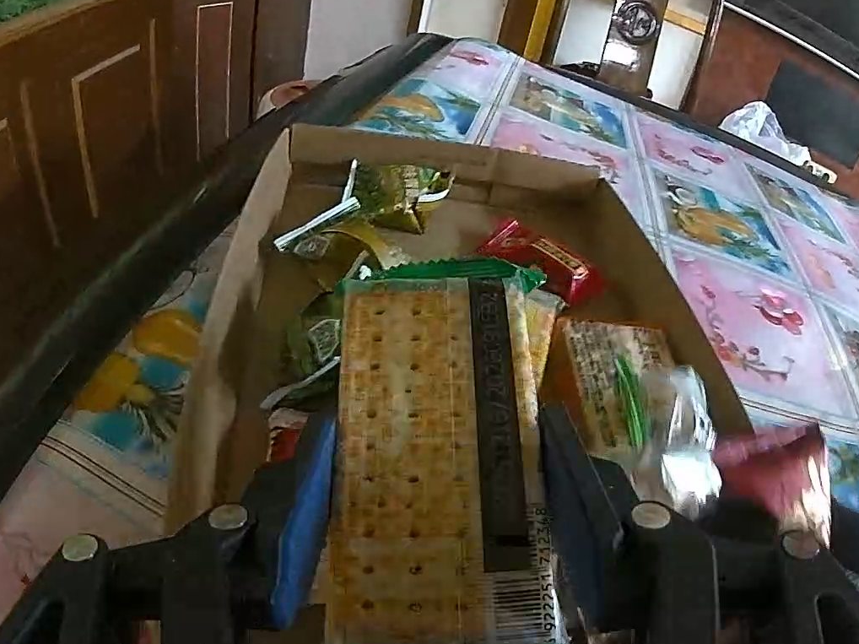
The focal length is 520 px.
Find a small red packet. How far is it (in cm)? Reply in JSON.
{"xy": [570, 277], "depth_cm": 25.7}
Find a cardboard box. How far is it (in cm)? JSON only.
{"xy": [557, 197], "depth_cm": 32.5}
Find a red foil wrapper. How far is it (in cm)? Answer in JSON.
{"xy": [777, 468], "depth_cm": 10.7}
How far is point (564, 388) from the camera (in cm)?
19.7
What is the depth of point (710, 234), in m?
0.38
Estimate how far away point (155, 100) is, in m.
1.09
